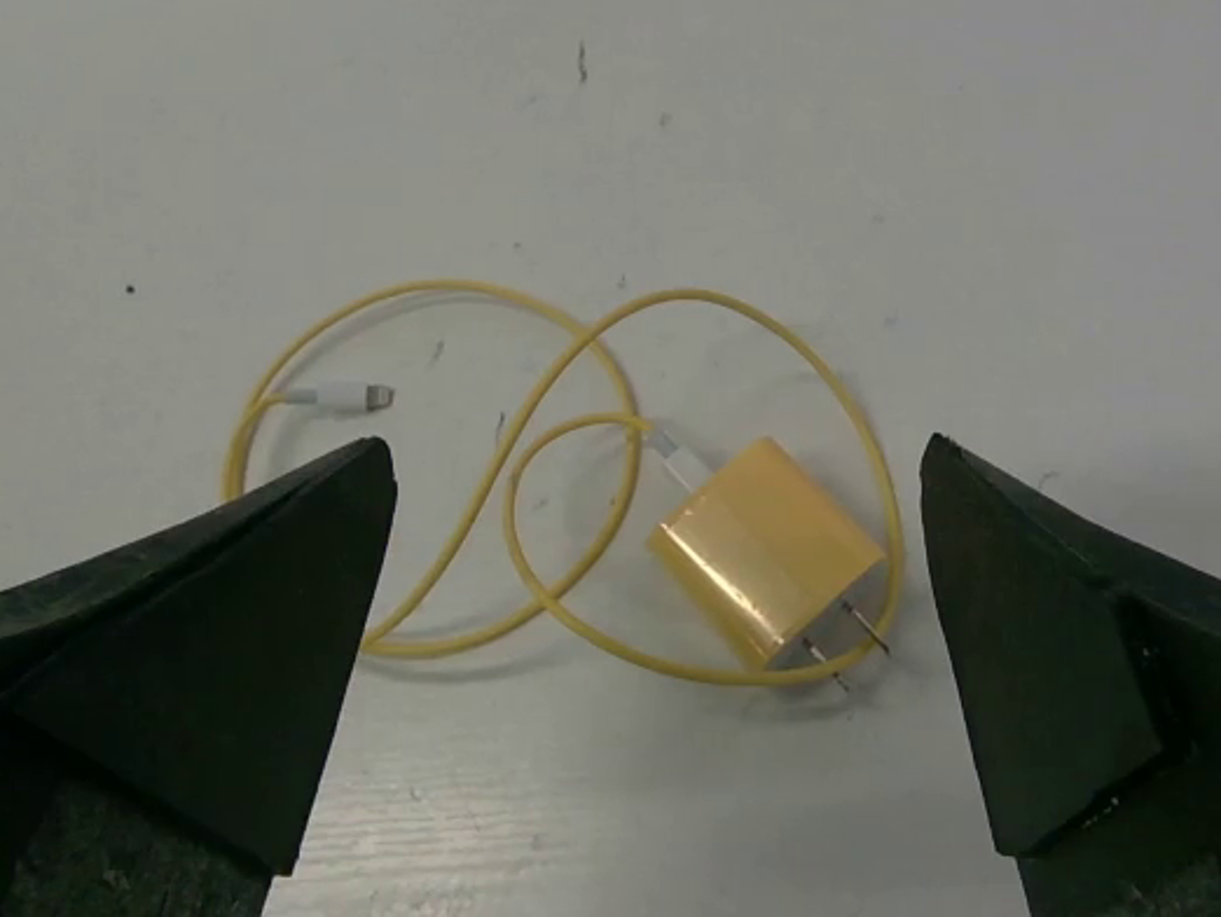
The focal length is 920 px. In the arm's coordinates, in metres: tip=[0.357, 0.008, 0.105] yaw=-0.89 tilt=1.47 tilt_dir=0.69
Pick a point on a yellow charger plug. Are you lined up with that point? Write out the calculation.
Yellow charger plug: at (773, 560)
Where the gripper would land, going straight down: (709, 631)
Gap right in the image ≈ 0.016 m
Gap up in the image ≈ 0.013 m
Image right, in the arm's axes = (cos(yaw), sin(yaw)) = (cos(-0.89), sin(-0.89)) = (0.629, -0.777)
Image up, in the arm's axes = (-sin(yaw), cos(yaw)) = (0.777, 0.629)
Move = gap right × image right + gap up × image up = 0.016 × (0.629, -0.777) + 0.013 × (0.777, 0.629) = (0.020, -0.004) m
Target = tip + move = (0.357, 0.008) + (0.020, -0.004) = (0.377, 0.004) m
Length of the move = √(0.020² + (-0.004)²) = 0.02040 m
Lined up (within 0.02 m)? 0.02040 ≥ 0.02, so no
